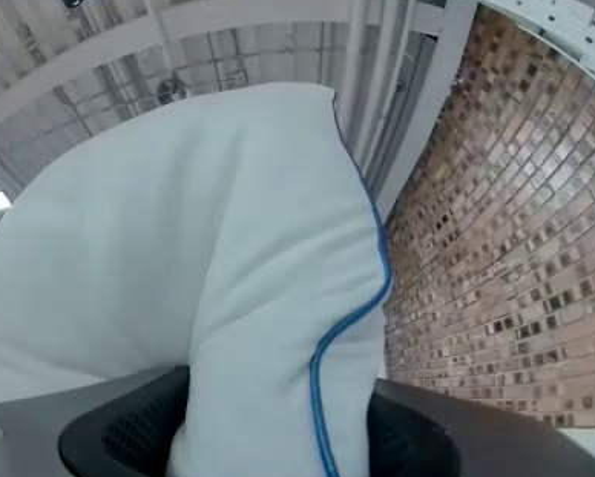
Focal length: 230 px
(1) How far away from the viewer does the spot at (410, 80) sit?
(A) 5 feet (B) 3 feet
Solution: A
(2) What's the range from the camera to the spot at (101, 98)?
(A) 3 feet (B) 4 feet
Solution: B
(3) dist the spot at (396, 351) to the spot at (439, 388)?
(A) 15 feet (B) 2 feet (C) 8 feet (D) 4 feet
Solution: B
